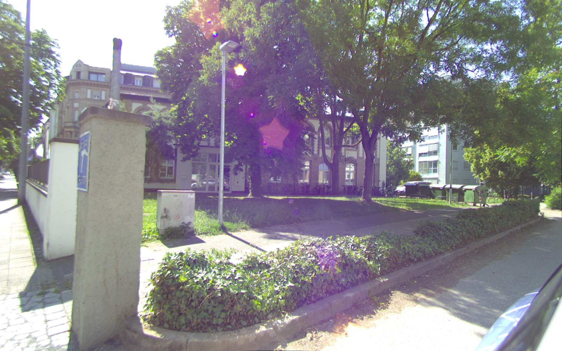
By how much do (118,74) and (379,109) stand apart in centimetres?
1183

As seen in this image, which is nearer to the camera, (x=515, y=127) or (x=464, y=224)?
(x=464, y=224)

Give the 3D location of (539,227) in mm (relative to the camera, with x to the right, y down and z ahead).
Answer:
(9575, 1953, 10615)

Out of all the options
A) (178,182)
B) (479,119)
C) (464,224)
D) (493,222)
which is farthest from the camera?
(178,182)

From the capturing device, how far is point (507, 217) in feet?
29.8

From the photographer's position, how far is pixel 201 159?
25727mm

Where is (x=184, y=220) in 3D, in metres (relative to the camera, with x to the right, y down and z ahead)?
(-2.16, 1.08, 6.78)

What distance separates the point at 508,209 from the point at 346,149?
20.4 metres

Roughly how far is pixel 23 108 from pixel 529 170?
4889cm

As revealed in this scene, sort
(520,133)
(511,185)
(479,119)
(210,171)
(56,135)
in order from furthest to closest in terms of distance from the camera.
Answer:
(56,135), (511,185), (210,171), (520,133), (479,119)

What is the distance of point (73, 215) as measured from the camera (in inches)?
310

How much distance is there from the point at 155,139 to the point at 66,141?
136 feet

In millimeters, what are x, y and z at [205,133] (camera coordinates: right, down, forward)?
(-5196, -2720, 21169)

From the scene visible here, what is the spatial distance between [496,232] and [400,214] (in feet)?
12.4

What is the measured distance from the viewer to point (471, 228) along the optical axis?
22.6 ft

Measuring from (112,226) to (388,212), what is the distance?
397 inches

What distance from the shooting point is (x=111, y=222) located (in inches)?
286

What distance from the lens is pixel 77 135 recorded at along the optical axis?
47.2 meters

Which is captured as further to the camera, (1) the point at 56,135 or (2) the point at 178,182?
(1) the point at 56,135

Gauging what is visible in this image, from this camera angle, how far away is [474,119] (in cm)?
856

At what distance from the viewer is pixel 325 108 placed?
7718 millimetres

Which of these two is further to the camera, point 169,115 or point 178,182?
point 178,182

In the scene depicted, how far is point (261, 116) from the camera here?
36.9 ft
